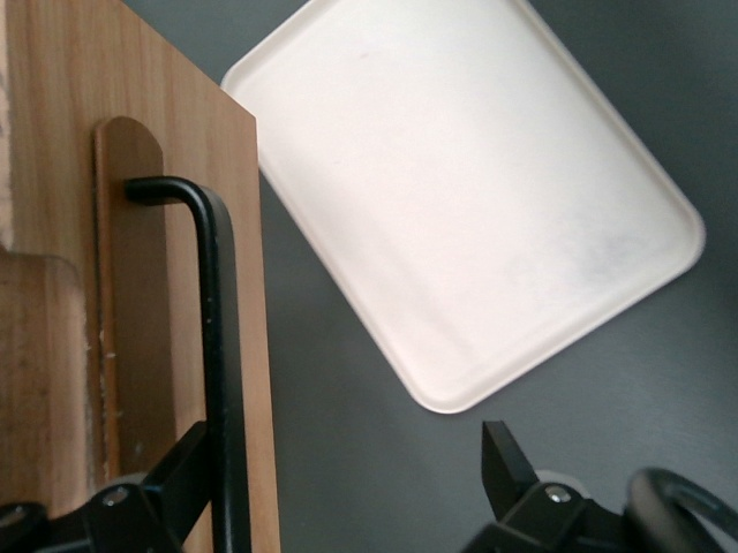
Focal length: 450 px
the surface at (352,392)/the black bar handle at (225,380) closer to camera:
the black bar handle at (225,380)
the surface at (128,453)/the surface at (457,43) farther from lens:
the surface at (457,43)
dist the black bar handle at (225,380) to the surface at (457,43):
36.6 cm
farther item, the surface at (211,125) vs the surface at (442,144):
the surface at (442,144)
